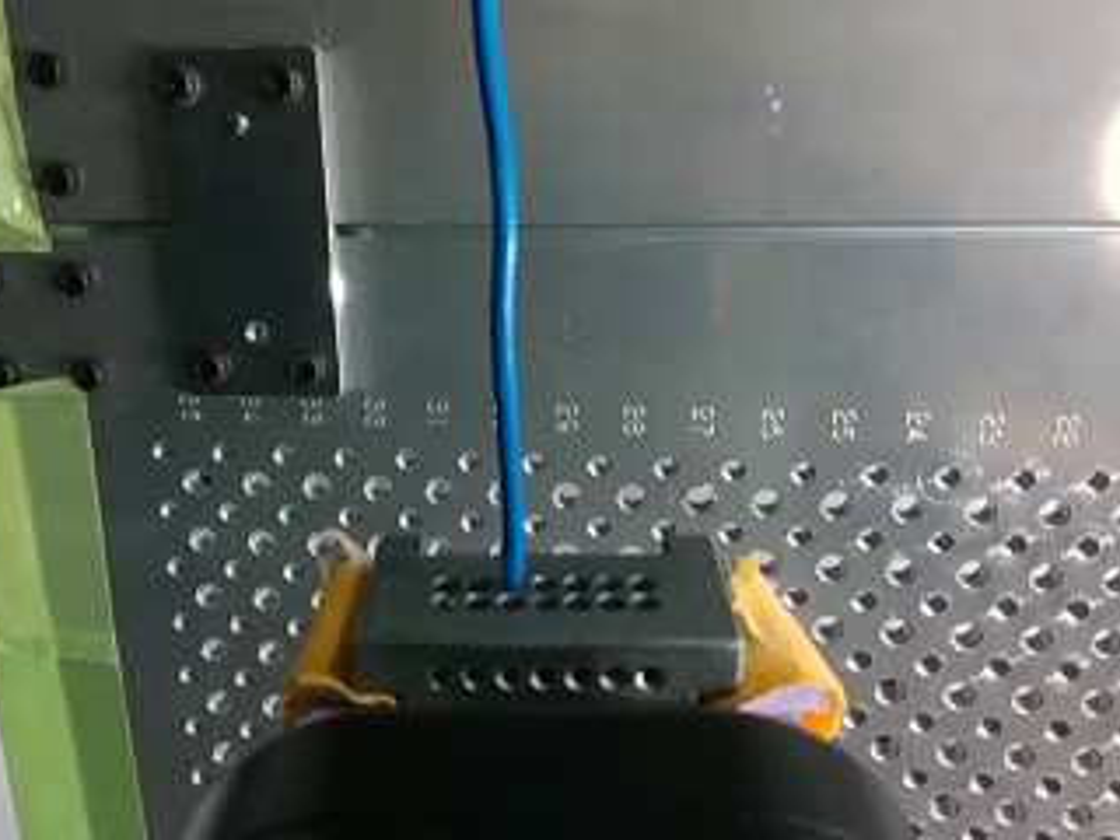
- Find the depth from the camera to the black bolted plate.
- around 12.1 inches
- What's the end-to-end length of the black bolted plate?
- around 3.8 inches
